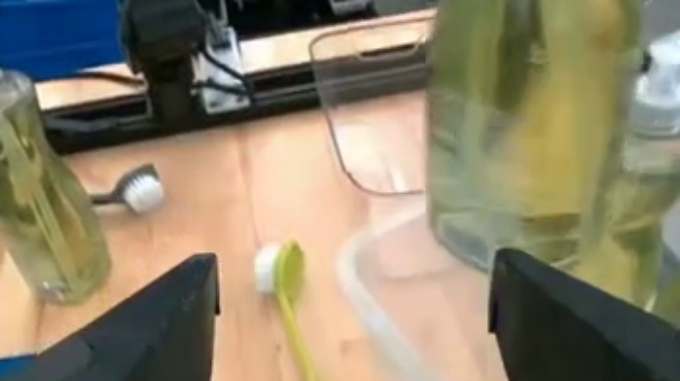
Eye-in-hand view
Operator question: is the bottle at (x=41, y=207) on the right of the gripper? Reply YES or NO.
NO
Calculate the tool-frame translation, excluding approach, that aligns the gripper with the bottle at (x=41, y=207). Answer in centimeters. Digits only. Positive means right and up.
(-20.1, -14.1)
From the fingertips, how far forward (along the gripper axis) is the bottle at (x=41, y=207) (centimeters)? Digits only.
34.3
